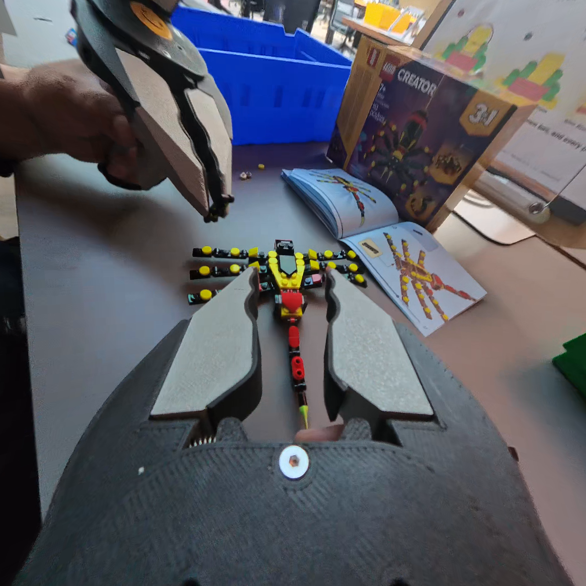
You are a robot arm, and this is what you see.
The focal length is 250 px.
1. Distance of point <562, 293> from the lens (centimetres)? Digits only.
29.8
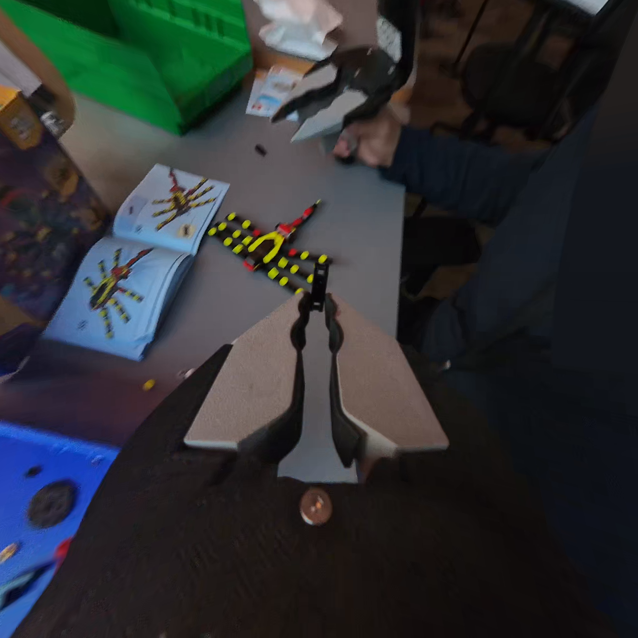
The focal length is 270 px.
2. Distance of the open instruction booklet seen at <138, 262> from the lens (centimetres)? Digits only.
29.8
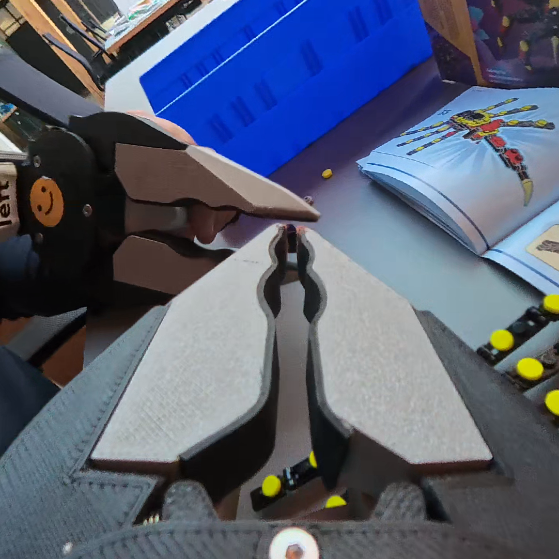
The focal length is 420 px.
3. Distance of point <118, 53> from the lens (centimetres)? Digits only.
310.7
